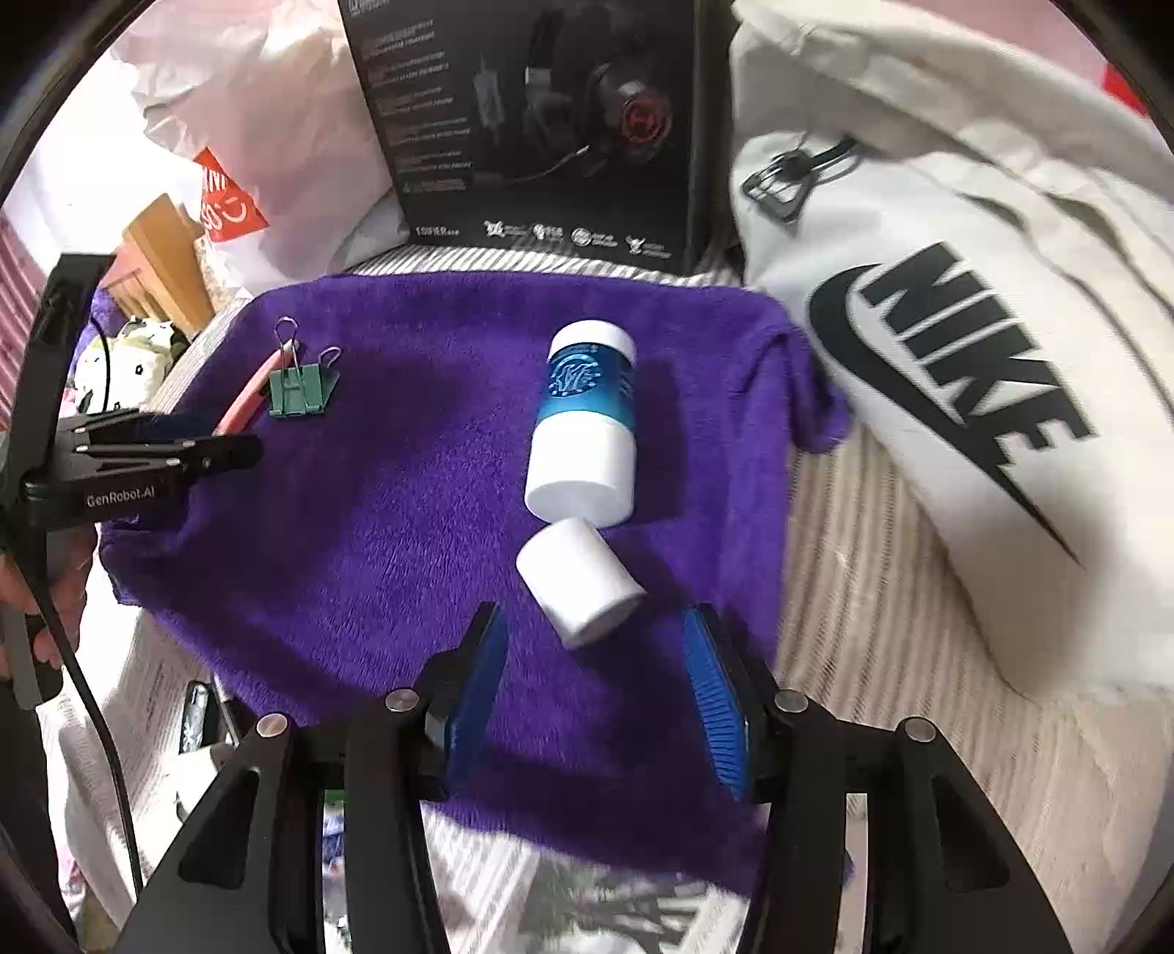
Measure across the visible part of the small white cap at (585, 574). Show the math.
Actual size ≈ 2.7 cm
Endpoints: (539, 605), (616, 555)
Apparent size = √((616 - 539)² + (605 - 555)²) = 92 px
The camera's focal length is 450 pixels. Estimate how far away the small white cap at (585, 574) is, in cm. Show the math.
Distance from the camera = focal length × actual size / apparent size = 450 × 2.7 / 92 = 13.2 cm
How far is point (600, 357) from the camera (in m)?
0.158
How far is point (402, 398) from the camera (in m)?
0.202
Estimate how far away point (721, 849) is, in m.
0.106
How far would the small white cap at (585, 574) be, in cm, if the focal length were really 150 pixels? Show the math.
Distance from the camera = focal length × actual size / apparent size = 150 × 2.7 / 92 = 4.4 cm
